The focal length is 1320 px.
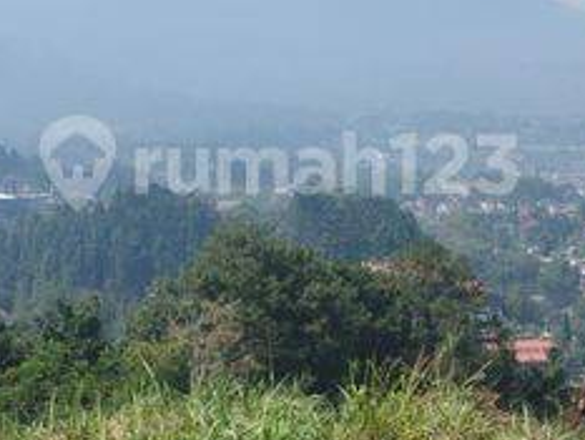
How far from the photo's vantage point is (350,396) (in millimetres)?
5763

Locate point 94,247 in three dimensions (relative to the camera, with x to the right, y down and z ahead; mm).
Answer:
(-11955, 1639, 79773)

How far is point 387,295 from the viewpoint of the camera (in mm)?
34236

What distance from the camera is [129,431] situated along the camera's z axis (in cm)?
575

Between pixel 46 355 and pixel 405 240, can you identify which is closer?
pixel 46 355

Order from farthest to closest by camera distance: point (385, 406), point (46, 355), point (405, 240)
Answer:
point (405, 240)
point (46, 355)
point (385, 406)

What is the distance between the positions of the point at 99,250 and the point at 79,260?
1393mm

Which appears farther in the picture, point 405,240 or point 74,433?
point 405,240

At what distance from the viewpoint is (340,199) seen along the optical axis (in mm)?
75114

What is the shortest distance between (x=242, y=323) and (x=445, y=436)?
26418mm

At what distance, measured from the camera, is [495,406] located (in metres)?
6.47

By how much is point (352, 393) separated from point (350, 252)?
203 feet

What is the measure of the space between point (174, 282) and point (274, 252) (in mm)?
6876

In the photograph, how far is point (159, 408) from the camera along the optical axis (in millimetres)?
6099

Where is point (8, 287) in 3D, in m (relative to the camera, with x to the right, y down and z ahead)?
(-16.59, 3.94, 77.45)

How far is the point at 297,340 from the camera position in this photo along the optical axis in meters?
31.6

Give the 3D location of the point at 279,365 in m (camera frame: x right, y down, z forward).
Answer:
(-0.28, 3.23, 29.62)

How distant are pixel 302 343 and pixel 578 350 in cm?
2094

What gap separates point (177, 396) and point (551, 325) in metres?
52.1

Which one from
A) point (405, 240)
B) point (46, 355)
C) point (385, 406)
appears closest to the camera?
point (385, 406)

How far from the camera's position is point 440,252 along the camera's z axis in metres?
36.7

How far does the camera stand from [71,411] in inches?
250

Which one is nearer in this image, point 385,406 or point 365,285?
point 385,406
